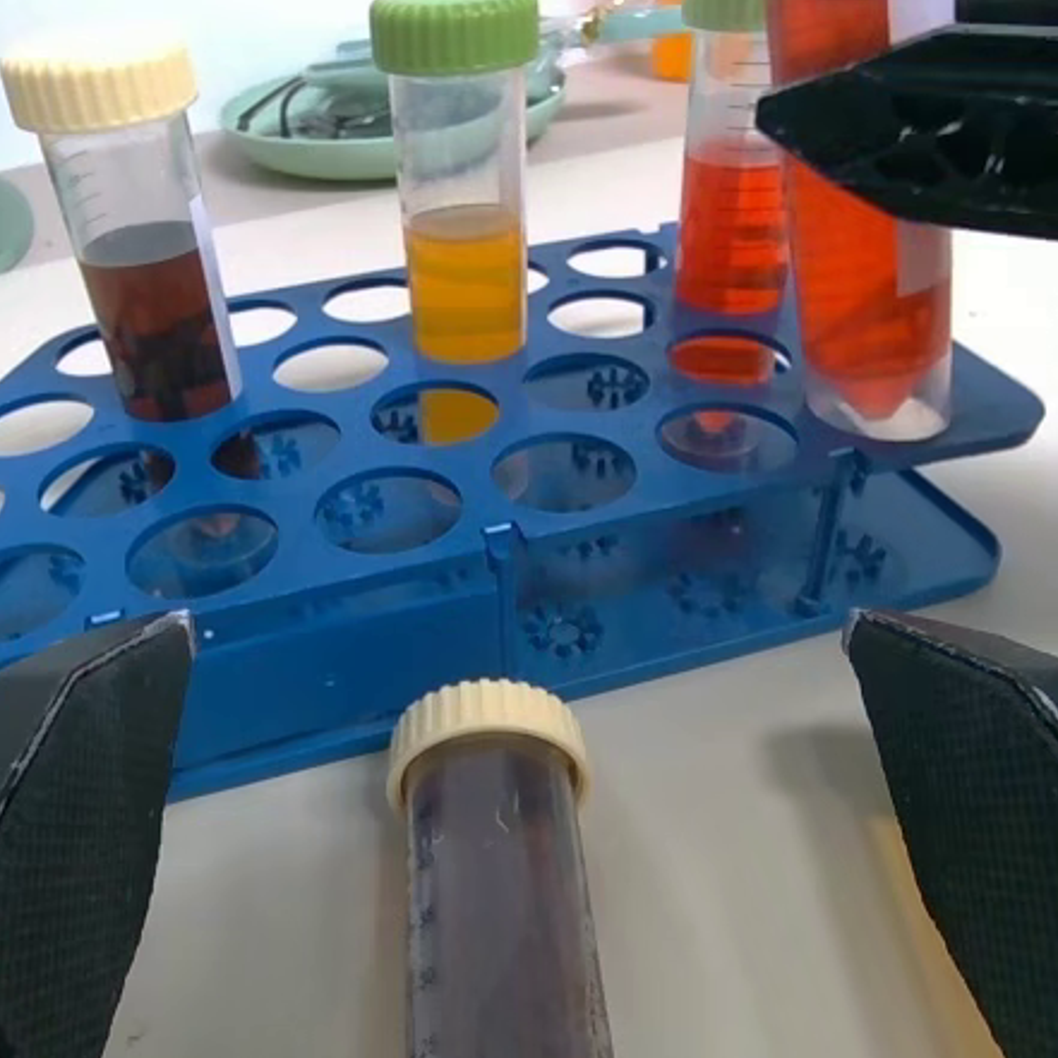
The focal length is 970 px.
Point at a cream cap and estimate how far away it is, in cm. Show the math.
Position in the image: (113, 77)
Endpoints: (9, 95), (191, 65)
Span in pixels = √((191 − 9)² + (95 − 65)²) = 184 px
Actual span ≈ 3.4 cm
Distance = focal length × actual span ÷ span in pixels = 970 × 3.4 ÷ 184 = 17.9 cm
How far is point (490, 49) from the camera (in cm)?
18.1
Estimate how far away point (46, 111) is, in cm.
17.3
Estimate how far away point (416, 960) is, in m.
0.137
